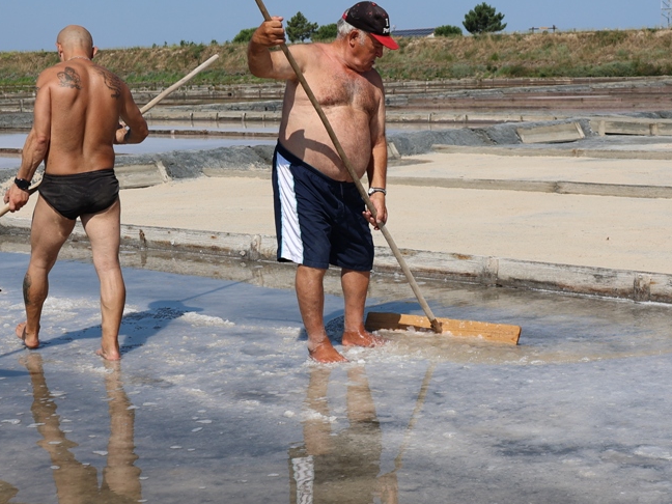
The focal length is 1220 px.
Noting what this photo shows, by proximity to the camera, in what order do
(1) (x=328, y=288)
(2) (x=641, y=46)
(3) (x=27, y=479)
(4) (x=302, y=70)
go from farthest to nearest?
(2) (x=641, y=46)
(1) (x=328, y=288)
(4) (x=302, y=70)
(3) (x=27, y=479)

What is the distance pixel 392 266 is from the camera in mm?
7713

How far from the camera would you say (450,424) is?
445 centimetres

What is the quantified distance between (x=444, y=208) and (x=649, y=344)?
199 inches

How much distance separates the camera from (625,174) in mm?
12587

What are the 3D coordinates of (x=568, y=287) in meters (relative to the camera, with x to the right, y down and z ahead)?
(1.30, 0.20, 6.79)

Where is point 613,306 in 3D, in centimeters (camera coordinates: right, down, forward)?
(148, 29, 644)

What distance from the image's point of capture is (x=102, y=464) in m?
4.15

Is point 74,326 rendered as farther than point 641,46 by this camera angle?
No

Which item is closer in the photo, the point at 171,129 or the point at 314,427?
the point at 314,427

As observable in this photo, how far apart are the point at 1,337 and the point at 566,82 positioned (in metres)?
34.8

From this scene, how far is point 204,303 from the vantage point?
7.02 metres

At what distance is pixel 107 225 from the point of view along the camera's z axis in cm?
571

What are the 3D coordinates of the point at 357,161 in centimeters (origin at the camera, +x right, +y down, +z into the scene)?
(10, -42, 568)

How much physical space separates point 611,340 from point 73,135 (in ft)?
8.54

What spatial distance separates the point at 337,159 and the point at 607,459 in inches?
85.6

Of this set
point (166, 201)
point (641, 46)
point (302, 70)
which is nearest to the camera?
point (302, 70)

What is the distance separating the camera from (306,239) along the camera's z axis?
18.1 ft

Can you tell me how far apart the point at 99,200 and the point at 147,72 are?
65.3 m

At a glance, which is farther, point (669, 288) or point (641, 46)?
point (641, 46)

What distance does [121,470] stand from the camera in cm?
407

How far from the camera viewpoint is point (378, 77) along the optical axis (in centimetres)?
594

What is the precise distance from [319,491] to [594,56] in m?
58.2
